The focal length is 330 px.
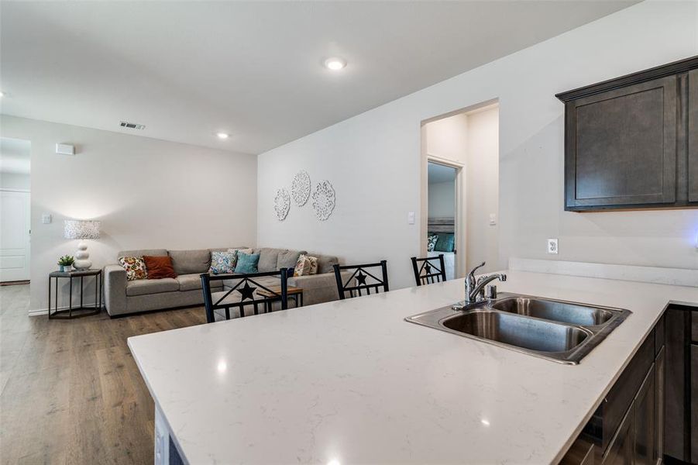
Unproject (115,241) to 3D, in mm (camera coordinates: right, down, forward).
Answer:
(-3543, 135, 4977)

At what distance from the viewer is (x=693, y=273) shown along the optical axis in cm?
184

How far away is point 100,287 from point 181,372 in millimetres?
5076

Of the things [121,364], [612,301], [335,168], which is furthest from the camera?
[335,168]

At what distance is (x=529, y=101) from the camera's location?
8.15ft

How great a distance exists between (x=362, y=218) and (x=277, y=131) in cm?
196

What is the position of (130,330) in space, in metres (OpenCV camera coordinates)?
(-2.51, 1.13, 3.77)

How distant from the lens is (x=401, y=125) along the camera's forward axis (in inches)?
138

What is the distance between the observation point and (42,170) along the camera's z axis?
4.43 m

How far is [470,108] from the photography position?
2941mm

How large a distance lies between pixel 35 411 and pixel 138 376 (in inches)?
23.7

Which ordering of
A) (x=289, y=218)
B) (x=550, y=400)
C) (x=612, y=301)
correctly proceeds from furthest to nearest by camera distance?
(x=289, y=218)
(x=612, y=301)
(x=550, y=400)

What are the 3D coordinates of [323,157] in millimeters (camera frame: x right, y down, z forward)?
(-362, -1058, 4637)

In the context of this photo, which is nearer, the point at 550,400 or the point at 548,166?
the point at 550,400

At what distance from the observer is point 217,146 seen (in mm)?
5703

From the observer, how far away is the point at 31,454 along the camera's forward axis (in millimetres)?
1721

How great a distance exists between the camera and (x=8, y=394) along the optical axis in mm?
2295

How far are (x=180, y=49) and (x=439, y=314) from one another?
274 cm

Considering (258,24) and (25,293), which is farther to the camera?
(25,293)

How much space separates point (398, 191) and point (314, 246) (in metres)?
1.78

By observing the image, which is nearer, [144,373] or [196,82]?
[144,373]

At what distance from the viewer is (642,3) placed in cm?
199

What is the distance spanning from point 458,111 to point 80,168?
515cm
